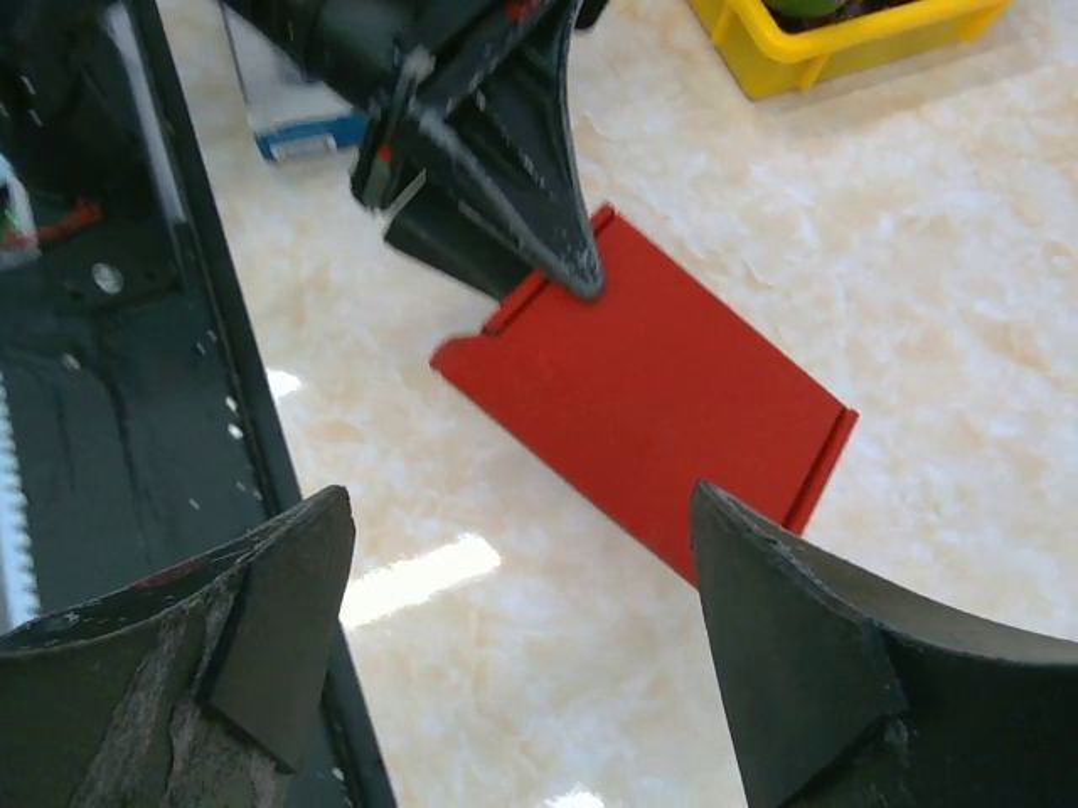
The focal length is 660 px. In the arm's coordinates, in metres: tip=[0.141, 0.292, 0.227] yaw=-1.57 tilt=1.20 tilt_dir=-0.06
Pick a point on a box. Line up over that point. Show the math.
Box: at (297, 116)
Where the gripper would land: (470, 577)
Error right in the image ≈ -0.114 m
Error up in the image ≈ 0.264 m
Image right, in the arm's axes = (cos(yaw), sin(yaw)) = (cos(-1.57), sin(-1.57)) = (0.001, -1.000)
Image up, in the arm's axes = (-sin(yaw), cos(yaw)) = (1.000, 0.001)
Move = error right × image right + error up × image up = -0.114 × (0.001, -1.000) + 0.264 × (1.000, 0.001) = (0.264, 0.114) m
Goal = tip + move = (0.141, 0.292) + (0.264, 0.114) = (0.405, 0.406) m
Distance to move = √(0.264² + 0.114²) = 0.288 m
Already lined up (within 0.02 m)? 0.288 ≥ 0.02, so no
